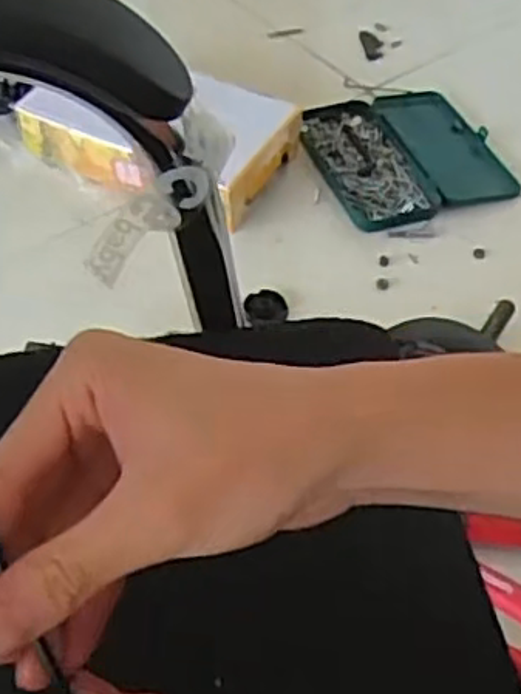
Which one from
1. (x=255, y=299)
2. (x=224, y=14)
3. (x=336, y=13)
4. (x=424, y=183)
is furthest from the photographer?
(x=336, y=13)

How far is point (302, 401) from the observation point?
0.871ft

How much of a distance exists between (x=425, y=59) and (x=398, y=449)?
123.4cm

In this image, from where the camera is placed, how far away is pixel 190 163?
36.4 centimetres

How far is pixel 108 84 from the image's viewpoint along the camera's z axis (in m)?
0.315

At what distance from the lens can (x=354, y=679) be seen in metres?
0.386

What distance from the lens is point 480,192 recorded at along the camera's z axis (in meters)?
1.198

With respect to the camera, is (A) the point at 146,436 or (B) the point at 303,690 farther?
(B) the point at 303,690

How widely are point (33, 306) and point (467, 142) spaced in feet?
2.151

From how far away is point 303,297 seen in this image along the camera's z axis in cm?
108.9

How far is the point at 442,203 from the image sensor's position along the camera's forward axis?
1.177 m

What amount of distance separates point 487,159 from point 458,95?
0.164 m

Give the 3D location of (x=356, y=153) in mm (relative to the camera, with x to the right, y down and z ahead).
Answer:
(133, -270, 1224)

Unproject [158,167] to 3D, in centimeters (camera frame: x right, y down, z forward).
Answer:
(-4.3, -7.6, 36.5)

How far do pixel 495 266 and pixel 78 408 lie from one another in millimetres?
935

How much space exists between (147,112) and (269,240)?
0.792 m

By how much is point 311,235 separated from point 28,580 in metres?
0.918

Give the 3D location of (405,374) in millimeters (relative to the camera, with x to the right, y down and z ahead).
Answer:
(45, 8, 281)

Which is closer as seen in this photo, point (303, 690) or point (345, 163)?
point (303, 690)

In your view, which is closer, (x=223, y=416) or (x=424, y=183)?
(x=223, y=416)

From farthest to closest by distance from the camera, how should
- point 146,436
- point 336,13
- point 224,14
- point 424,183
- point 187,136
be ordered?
point 336,13 > point 224,14 > point 424,183 > point 187,136 > point 146,436

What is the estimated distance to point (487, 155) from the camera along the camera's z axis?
125.3 centimetres

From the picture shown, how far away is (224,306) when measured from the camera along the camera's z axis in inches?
17.56
